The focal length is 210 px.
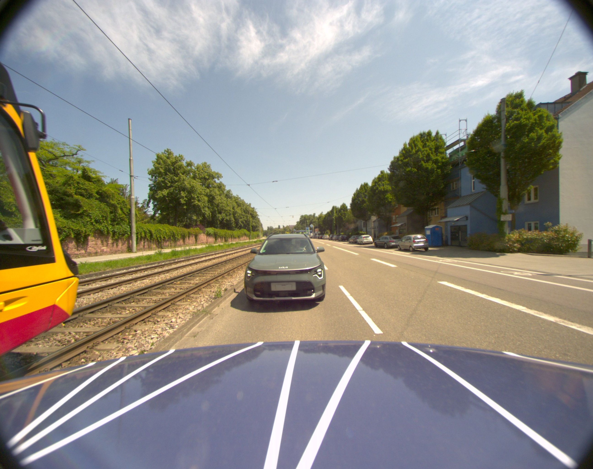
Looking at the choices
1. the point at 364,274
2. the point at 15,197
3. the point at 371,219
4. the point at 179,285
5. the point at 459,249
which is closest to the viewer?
the point at 15,197

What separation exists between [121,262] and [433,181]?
90.3 ft

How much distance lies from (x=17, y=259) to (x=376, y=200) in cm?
3739

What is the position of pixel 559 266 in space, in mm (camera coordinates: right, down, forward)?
(12342, 1416, 9826)

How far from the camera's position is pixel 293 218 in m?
46.1

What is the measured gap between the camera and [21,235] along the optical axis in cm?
222

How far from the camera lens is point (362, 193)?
45335 mm

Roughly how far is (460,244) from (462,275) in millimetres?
15236

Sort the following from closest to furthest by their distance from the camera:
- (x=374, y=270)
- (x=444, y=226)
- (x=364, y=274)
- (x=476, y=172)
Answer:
(x=364, y=274) < (x=374, y=270) < (x=476, y=172) < (x=444, y=226)

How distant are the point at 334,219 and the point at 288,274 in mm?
72119

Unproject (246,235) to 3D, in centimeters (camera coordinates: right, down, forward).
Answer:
(-1629, -46, 6571)

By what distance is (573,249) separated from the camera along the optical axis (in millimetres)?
13803

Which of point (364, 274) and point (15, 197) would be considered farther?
point (364, 274)

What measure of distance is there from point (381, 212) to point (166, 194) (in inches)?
1356

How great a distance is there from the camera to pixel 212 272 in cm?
1045

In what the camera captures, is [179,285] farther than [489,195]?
No

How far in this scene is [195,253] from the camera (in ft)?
59.5

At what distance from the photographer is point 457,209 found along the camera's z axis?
20.3 meters

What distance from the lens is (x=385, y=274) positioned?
8211mm

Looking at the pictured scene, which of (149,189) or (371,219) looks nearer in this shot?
(149,189)

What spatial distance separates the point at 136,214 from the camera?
1862 cm

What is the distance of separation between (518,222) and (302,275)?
22192mm

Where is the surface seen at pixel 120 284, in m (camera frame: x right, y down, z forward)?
(-6.88, 1.84, 8.09)
